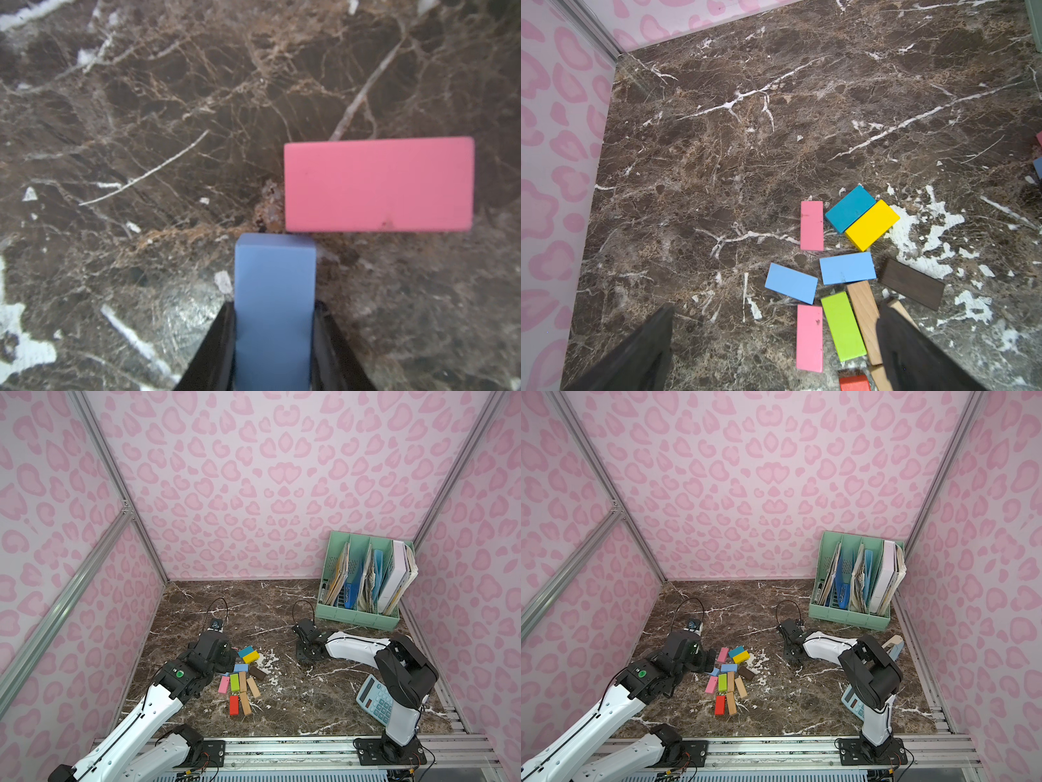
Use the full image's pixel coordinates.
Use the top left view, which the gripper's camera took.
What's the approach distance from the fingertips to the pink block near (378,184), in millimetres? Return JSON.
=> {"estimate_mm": 7}
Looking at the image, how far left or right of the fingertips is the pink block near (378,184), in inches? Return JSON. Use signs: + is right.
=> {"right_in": 1.4}
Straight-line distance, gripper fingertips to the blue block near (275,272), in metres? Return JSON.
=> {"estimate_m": 0.024}
